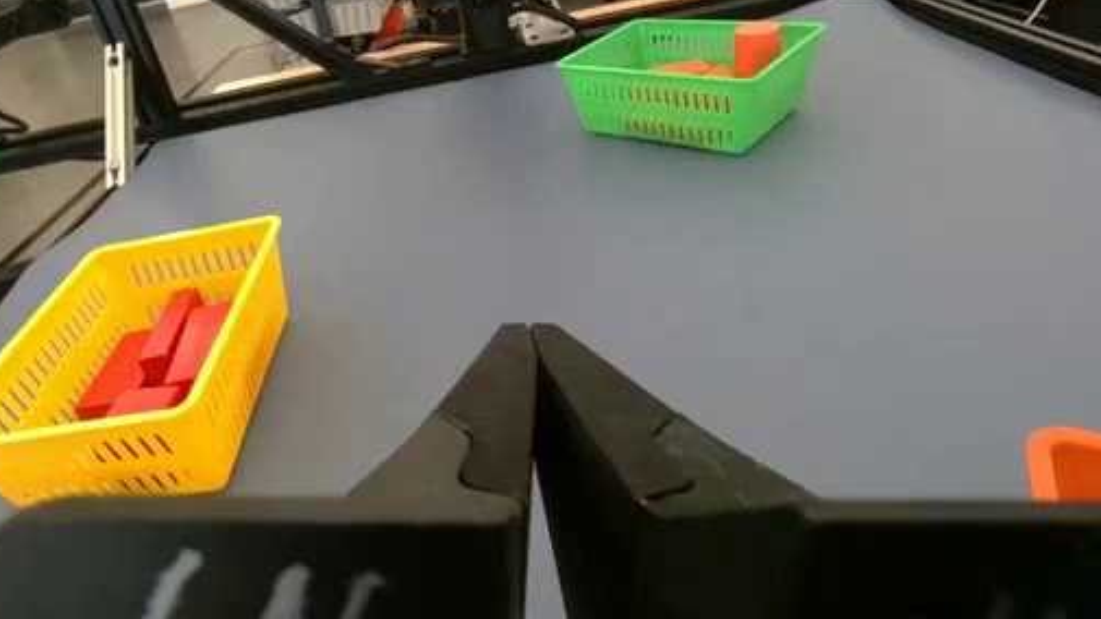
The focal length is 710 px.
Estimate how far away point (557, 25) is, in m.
0.730
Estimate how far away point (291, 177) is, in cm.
56.7
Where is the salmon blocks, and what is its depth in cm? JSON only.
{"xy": [755, 46], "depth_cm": 46.6}
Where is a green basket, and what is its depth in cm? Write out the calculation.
Position in the image: (685, 112)
Endpoints: (567, 84), (805, 88)
Apparent size = √((805 − 567)² + (88 − 84)²) = 238 px
Actual size ≈ 15.8 cm
Distance = focal length × actual size / apparent size = 710 × 15.8 / 238 = 47.1 cm
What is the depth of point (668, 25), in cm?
54.2
